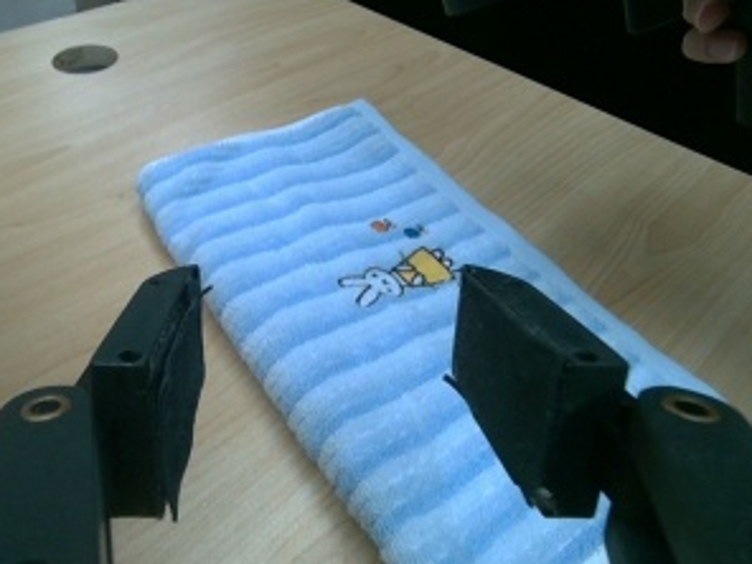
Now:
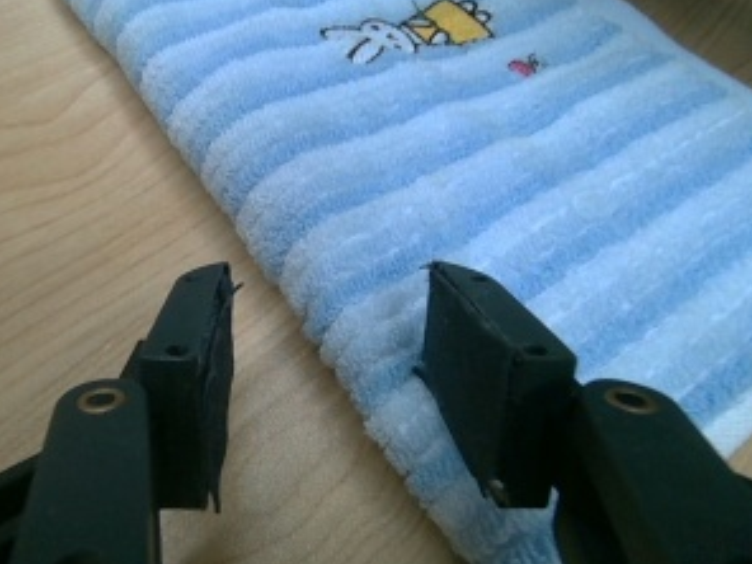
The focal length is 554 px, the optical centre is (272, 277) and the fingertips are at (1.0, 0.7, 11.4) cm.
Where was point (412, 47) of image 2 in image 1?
[399, 289]
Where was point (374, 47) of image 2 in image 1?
[374, 292]
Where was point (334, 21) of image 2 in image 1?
[346, 272]
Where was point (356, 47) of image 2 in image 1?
[362, 293]
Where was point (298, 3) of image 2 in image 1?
[323, 258]
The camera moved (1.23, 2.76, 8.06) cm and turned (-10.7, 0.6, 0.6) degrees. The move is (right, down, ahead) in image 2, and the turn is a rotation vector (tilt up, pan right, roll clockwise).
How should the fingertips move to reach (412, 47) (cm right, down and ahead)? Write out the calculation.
Match in image 1: (399, 289)
Lens distortion: small
Without the rotation = (399, 289) rotated by (10.7, -0.6, -0.6) degrees = (394, 183)
Parallax in y = 183 - 47 = 136 px
Pixels from centre = 183 - 277 = -94 px
Depth = (focal length * move down - pixels from centre * move ahead) / parallax = (554 * 2.76 - (-94) * 8.06) / 136 = (1529.04 - (-757.64)) / 136 = 2286.68 / 136 = 16.8 cm
Right of the camera = (x - centre x) * depth / focal length = (412 - 272) * 16.8 / 554 = 4.2 cm
Down from the camera = (y - centre y) * depth / focal length = (47 - 277) * 16.8 / 554 = -7.0 cm
Offset = (right, down, depth) - fingertips = (4.2, -7.0, 16.8) - (1.0, 0.7, 11.4) = (3.2, -7.7, 5.4) cm
Between the fingers? no
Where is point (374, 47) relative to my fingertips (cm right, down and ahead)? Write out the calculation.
Match in image 1: (374, 292)
Lens distortion: small
Without the rotation = (374, 292) rotated by (10.7, -0.6, -0.6) degrees = (369, 187)
Parallax in y = 187 - 47 = 140 px
Pixels from centre = 187 - 277 = -90 px
Depth = (focal length * move down - pixels from centre * move ahead) / parallax = (554 * 2.76 - (-90) * 8.06) / 140 = (1529.04 - (-725.4)) / 140 = 2254.44 / 140 = 16.1 cm
Right of the camera = (x - centre x) * depth / focal length = (374 - 272) * 16.1 / 554 = 3.0 cm
Down from the camera = (y - centre y) * depth / focal length = (47 - 277) * 16.1 / 554 = -6.7 cm
Offset = (right, down, depth) - fingertips = (3.0, -6.7, 16.1) - (1.0, 0.7, 11.4) = (2.0, -7.4, 4.7) cm
Between the fingers? no
